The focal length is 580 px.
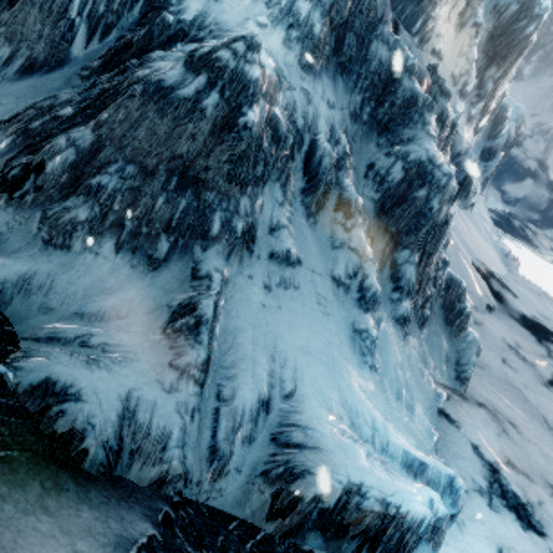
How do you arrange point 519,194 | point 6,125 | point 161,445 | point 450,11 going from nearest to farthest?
point 161,445 → point 6,125 → point 450,11 → point 519,194

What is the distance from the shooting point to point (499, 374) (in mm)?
12917

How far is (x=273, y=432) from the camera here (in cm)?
598

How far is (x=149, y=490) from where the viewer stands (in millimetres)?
5025

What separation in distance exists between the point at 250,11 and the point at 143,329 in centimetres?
518

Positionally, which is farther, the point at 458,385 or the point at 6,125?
the point at 458,385

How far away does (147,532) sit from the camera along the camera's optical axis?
4476mm

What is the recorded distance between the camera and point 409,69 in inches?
392

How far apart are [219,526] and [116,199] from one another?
3.48 m

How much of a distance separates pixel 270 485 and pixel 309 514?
0.47 meters

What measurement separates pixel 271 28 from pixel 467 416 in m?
6.91

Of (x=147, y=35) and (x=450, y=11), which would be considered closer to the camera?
(x=147, y=35)

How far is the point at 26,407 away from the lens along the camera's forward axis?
4.71 m

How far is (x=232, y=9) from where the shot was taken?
27.4ft

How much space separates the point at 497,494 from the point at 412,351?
8.16 feet

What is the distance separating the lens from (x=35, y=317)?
559 centimetres

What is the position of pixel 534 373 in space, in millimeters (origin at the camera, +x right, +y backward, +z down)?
(6243, -14142, 2349)

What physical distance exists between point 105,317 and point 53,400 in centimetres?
128

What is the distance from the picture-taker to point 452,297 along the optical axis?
1113 cm

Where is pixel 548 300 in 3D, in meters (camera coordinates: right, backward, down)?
(10.58, -22.69, 0.95)

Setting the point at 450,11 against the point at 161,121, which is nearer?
the point at 161,121

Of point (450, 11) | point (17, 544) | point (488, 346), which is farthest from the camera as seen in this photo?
point (450, 11)

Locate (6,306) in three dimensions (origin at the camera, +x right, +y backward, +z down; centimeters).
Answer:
(-260, -552, 29)
